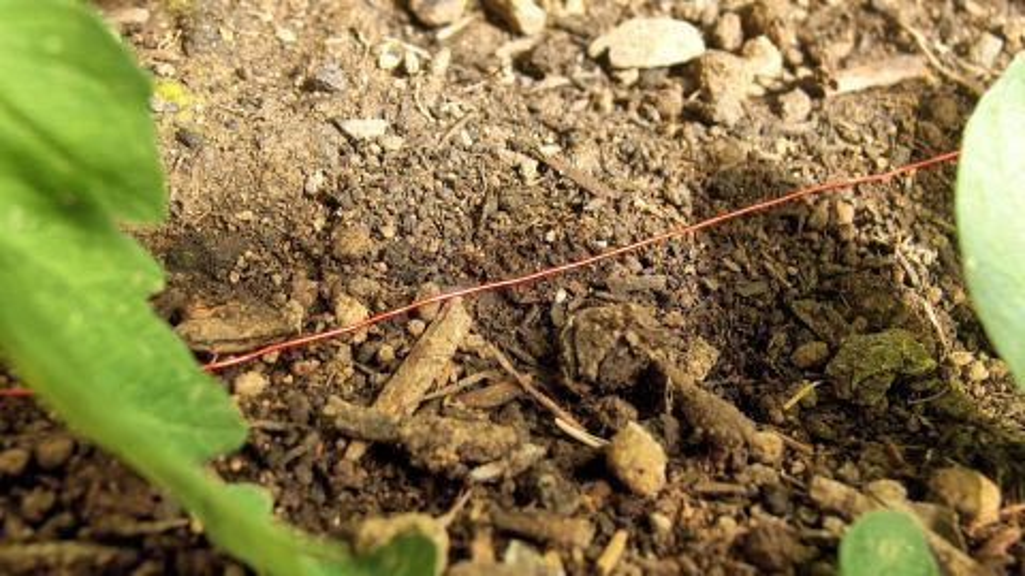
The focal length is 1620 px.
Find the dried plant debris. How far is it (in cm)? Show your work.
Location: (440, 440)
Edge pixels: (325, 414), (534, 461)
Span in the image = √((534 - 325)² + (461 - 414)²) = 214 px
Real span ≈ 4.0 cm
Distance = focal length · real span / span in the image = 1620 · 4.0 / 214 = 30.3 cm
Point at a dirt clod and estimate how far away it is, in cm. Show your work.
Location: (545, 528)
Edge pixels: (492, 517), (592, 536)
Span in the image = √((592 - 492)² + (536 - 517)²) = 102 px
Real span ≈ 1.8 cm
Distance = focal length · real span / span in the image = 1620 · 1.8 / 102 = 28.6 cm
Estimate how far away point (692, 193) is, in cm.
36.6
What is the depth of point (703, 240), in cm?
35.7
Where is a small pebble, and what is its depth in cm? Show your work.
Location: (650, 43)
Edge pixels: (588, 48), (703, 39)
Span in the image = √((703 - 588)² + (48 - 39)²) = 115 px
Real span ≈ 2.8 cm
Distance = focal length · real span / span in the image = 1620 · 2.8 / 115 = 39.4 cm
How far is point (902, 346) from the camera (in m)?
0.333
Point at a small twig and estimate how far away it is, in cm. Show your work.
Location: (419, 368)
Edge pixels: (351, 459), (464, 310)
Span in the image = √((464 - 351)² + (459 - 310)²) = 187 px
Real span ≈ 3.7 cm
Distance = focal length · real span / span in the image = 1620 · 3.7 / 187 = 32.1 cm
